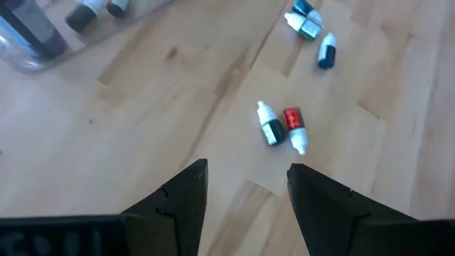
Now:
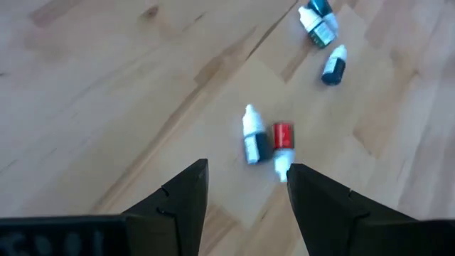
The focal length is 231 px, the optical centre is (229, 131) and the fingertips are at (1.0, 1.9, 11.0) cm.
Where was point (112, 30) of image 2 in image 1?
[149, 74]
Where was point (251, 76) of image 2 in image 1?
[257, 78]
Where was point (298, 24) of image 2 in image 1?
[288, 27]
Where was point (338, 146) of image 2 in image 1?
[346, 117]
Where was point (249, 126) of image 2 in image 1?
[263, 117]
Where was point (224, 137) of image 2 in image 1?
[246, 129]
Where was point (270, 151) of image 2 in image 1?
[285, 132]
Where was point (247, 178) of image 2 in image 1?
[271, 156]
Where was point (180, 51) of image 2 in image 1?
[199, 75]
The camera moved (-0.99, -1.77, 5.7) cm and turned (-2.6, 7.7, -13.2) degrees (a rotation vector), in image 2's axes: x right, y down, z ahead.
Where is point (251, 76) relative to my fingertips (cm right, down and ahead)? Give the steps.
Same point in image 1: (257, 78)
Lens distortion: small
Corrected for the turn = (257, 78) rotated by (2.6, -7.7, 13.2) degrees = (239, 72)
Parallax in x = 239 - 251 = -12 px
Pixels from centre = 239 - 229 = 10 px
Depth = (focal length × move right - pixels from centre × move ahead) / parallax = (231 × (-0.99) - 10 × 5.7) / (-12) = (-228.69 - 57) / (-12) = -285.69 / (-12) = 23.8 cm
Right of the camera = (x - centre x) × depth / focal length = (251 - 229) × 23.8 / 231 = 2.3 cm
Down from the camera = (y - centre y) × depth / focal length = (76 - 131) × 23.8 / 231 = -5.7 cm
Offset = (right, down, depth) - fingertips = (2.3, -5.7, 23.8) - (1.0, 1.9, 11.0) = (1.3, -7.6, 12.8) cm
Would the fingertips close on that exact spot? no
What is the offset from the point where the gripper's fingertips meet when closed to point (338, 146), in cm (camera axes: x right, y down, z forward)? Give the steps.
Same point in image 1: (346, 117)
Lens distortion: small
Corrected for the turn = (346, 117) rotated by (2.6, -7.7, 13.2) degrees = (311, 130)
Parallax in x = 311 - 338 = -27 px
Pixels from centre = 311 - 229 = 82 px
Depth = (focal length × move right - pixels from centre × move ahead) / parallax = (231 × (-0.99) - 82 × 5.7) / (-27) = (-228.69 - 467.4) / (-27) = -696.09 / (-27) = 25.8 cm
Right of the camera = (x - centre x) × depth / focal length = (338 - 229) × 25.8 / 231 = 12.2 cm
Down from the camera = (y - centre y) × depth / focal length = (146 - 131) × 25.8 / 231 = 1.7 cm
Offset = (right, down, depth) - fingertips = (12.2, 1.7, 25.8) - (1.0, 1.9, 11.0) = (11.2, -0.2, 14.8) cm
Would the fingertips close on that exact spot? no
